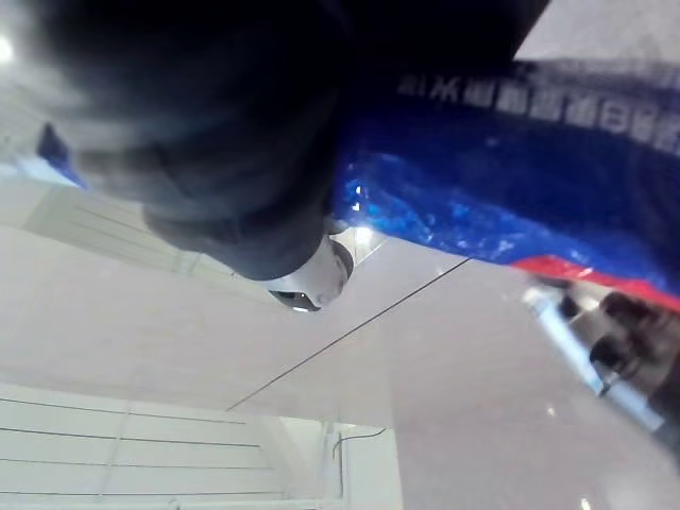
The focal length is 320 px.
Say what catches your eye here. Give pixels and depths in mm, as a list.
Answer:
- blue tube (510,203): 67 mm

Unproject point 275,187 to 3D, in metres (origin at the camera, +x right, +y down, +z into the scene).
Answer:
(-0.011, -0.015, 0.062)

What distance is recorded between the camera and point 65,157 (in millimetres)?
101

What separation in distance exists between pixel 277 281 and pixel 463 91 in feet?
0.207

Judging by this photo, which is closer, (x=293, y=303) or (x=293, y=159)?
(x=293, y=159)

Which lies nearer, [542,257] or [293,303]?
[542,257]

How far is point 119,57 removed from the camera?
1.55 inches

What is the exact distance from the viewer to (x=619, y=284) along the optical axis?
0.236 feet

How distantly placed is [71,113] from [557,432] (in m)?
0.882

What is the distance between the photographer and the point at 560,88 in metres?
0.067

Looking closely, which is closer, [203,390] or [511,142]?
[511,142]

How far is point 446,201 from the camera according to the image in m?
0.070

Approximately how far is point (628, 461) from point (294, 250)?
807 millimetres

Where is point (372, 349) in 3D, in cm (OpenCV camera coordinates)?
(8.0, 16.0, 61.3)

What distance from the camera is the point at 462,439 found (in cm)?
81.4

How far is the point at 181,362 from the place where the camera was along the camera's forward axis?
686 millimetres

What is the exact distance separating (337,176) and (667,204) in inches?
2.65

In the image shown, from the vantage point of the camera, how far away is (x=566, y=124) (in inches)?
2.58
